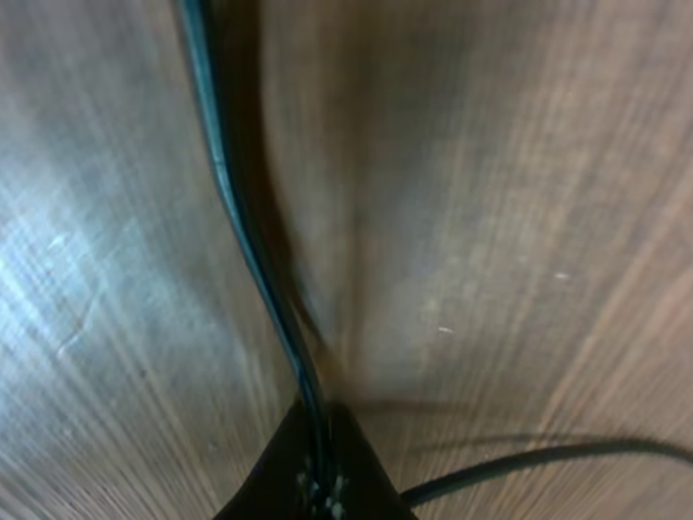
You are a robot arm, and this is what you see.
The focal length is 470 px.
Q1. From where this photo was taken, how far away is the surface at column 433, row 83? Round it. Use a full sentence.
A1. Along the camera's viewing axis, the surface at column 433, row 83 is 2 inches out.

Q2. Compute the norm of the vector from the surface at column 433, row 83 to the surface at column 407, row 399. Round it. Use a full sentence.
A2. From the surface at column 433, row 83 to the surface at column 407, row 399 it is 3 inches.

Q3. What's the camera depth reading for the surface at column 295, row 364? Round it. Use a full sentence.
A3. The distance between the lens and the surface at column 295, row 364 is 3 inches.

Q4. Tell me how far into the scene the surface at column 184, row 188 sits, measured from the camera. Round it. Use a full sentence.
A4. Looking through the camera, the surface at column 184, row 188 is about 2 inches away.

